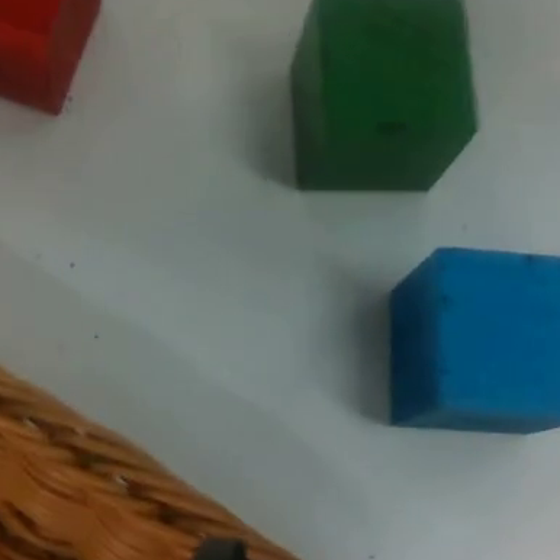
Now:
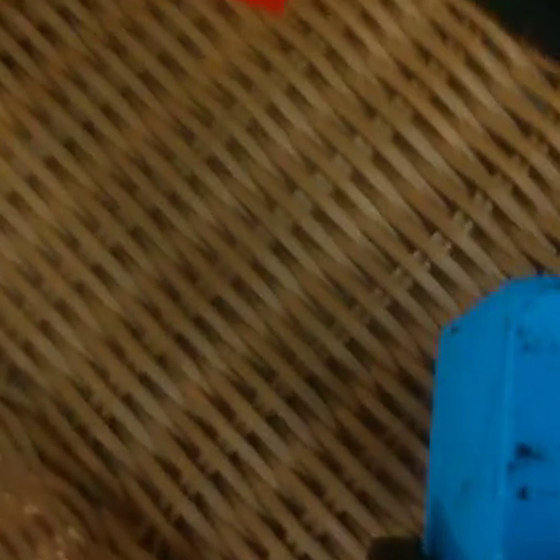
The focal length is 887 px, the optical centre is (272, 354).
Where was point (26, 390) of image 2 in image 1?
out of view
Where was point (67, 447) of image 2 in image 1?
out of view
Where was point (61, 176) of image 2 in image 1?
out of view
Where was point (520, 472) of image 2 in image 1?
moved
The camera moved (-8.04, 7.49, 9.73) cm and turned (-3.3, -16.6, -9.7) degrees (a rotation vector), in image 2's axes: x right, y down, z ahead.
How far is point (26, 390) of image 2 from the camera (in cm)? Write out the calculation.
In image 1: out of view, so can't triangulate
Depth by eye ≈ 18.6 cm
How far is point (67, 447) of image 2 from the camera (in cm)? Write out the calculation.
In image 1: out of view, so can't triangulate
Depth by eye ≈ 18.3 cm
